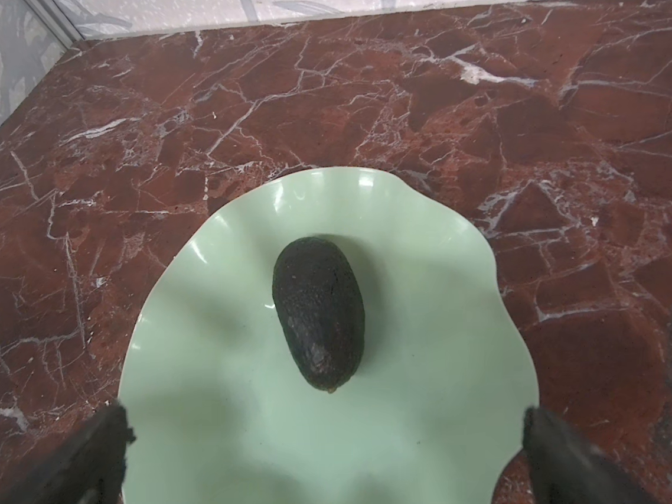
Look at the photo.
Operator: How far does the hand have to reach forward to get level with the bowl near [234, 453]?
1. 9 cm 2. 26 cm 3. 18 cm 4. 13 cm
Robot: 1. 9 cm
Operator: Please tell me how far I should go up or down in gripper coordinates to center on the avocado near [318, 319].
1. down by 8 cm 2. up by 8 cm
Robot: 1. down by 8 cm
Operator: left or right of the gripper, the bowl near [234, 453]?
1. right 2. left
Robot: 2. left
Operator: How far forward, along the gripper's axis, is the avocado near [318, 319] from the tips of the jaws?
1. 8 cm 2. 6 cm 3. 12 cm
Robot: 3. 12 cm
